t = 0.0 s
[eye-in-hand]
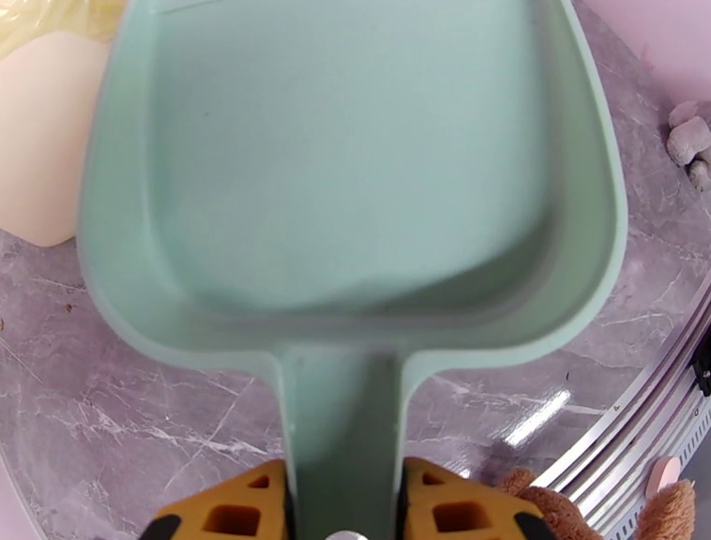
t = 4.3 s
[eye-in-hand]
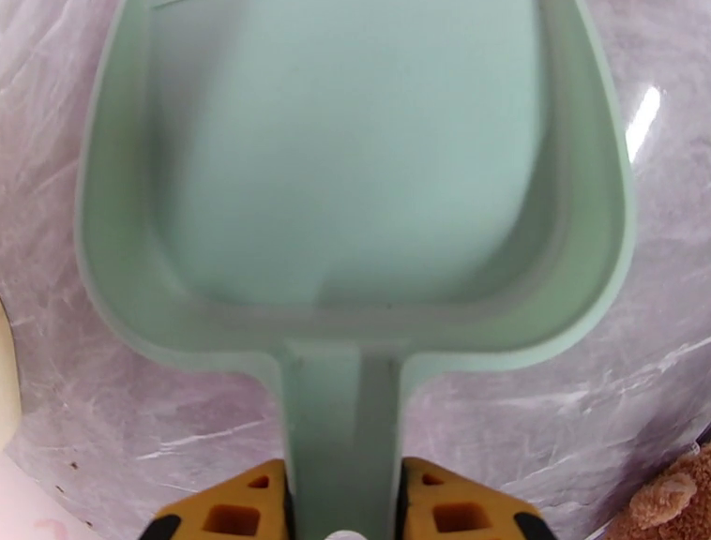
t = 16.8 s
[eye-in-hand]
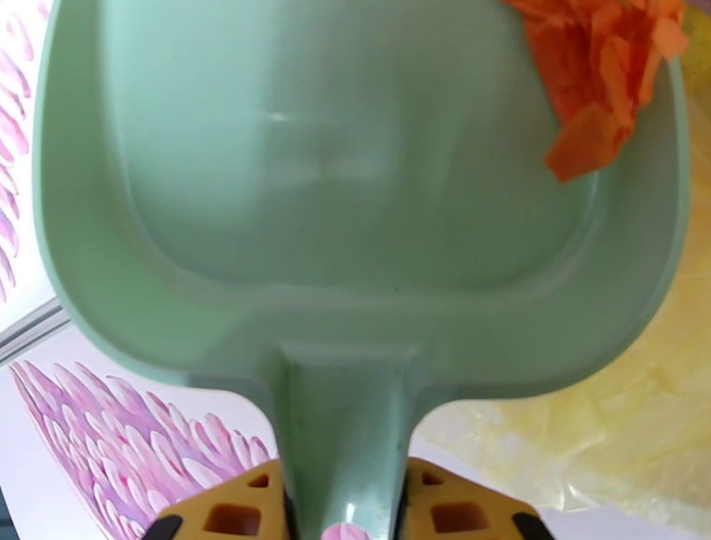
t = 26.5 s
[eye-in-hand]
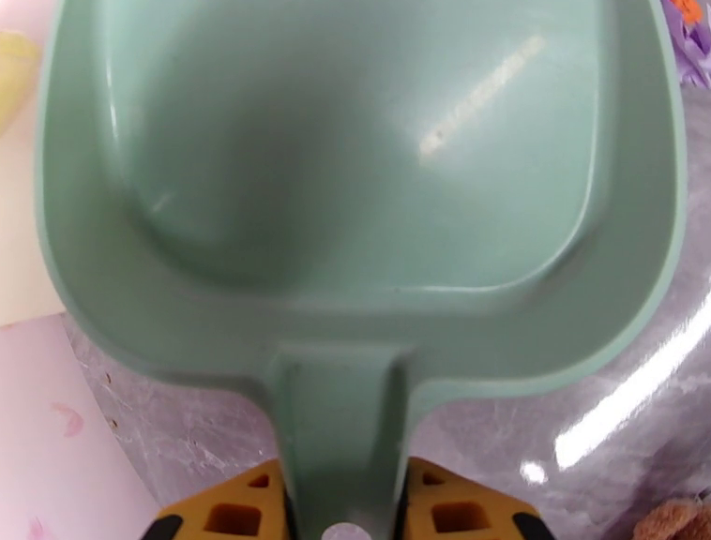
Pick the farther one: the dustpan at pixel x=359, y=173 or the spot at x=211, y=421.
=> spot at x=211, y=421
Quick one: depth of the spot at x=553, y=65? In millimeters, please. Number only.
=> 71
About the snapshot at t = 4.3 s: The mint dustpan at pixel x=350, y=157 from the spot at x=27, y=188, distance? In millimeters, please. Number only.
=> 176
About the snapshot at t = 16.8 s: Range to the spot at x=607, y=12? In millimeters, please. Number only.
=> 59
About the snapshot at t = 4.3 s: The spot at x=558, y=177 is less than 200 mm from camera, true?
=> yes
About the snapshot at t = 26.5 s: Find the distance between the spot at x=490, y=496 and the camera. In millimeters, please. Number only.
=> 67
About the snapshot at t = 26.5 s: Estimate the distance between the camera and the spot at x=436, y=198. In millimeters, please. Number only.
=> 85
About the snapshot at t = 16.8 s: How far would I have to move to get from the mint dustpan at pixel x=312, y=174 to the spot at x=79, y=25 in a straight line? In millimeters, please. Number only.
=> 75
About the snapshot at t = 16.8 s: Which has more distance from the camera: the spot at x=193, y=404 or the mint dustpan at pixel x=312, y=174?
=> spot at x=193, y=404
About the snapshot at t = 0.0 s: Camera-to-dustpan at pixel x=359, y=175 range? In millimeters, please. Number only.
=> 113
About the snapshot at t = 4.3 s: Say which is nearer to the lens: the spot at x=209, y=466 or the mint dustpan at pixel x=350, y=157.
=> mint dustpan at pixel x=350, y=157
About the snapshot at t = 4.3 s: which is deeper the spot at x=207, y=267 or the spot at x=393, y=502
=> spot at x=207, y=267
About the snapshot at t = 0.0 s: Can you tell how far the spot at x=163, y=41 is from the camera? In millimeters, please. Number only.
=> 104
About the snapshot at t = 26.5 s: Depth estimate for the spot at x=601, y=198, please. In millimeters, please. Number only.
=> 77
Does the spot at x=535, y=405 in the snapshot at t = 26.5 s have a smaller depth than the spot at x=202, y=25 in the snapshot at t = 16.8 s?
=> no
